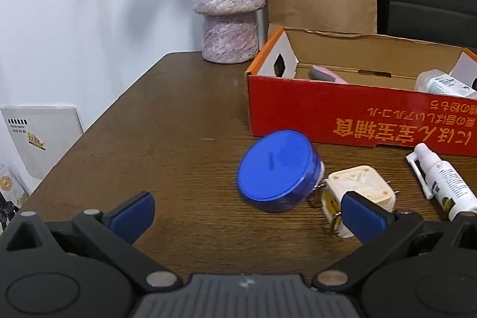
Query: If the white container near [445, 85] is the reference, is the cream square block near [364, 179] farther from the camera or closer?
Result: closer
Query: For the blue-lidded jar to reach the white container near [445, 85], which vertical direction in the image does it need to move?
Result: up
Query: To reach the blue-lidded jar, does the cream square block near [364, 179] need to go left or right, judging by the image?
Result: left
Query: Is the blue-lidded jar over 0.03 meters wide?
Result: Yes.
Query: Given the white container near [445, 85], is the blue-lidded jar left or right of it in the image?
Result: left
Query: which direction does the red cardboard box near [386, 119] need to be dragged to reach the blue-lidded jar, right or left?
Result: left
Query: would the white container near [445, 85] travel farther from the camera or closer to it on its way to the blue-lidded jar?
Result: closer
